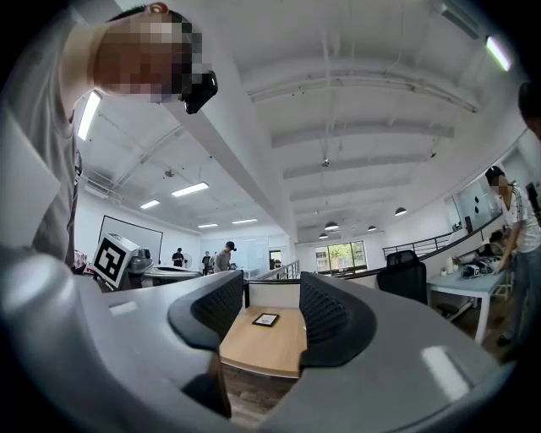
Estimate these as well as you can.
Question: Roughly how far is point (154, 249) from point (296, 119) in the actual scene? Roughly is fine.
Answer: It comes to 3.9 m.

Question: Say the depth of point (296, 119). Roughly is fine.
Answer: It's roughly 2.3 m from the lens.

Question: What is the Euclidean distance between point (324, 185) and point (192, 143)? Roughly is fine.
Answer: 4.5 m or so.

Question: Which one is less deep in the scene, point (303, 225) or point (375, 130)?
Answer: Closer: point (375, 130)

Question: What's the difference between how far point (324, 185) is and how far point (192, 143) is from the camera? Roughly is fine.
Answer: Approximately 2.1 m.

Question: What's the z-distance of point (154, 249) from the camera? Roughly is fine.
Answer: 2.0 m.

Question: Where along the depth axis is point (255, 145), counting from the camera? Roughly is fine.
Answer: About 1.8 m from the camera.

